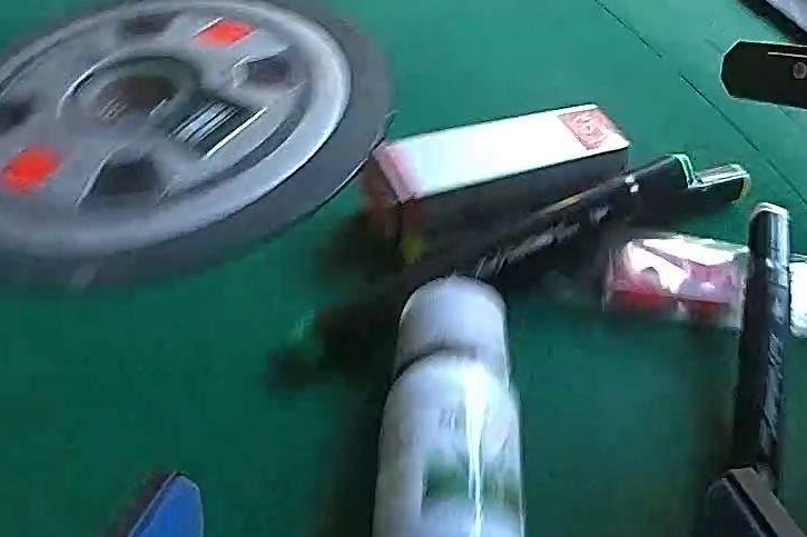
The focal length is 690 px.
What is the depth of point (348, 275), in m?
0.220
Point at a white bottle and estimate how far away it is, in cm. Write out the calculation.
Location: (452, 439)
Endpoints: (379, 444), (522, 444)
Apparent size = 522 - 379 = 143 px
Real size: about 3.3 cm
Distance = focal length * real size / apparent size = 690 * 3.3 / 143 = 15.9 cm
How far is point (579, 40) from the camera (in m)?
0.343
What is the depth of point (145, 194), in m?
0.234
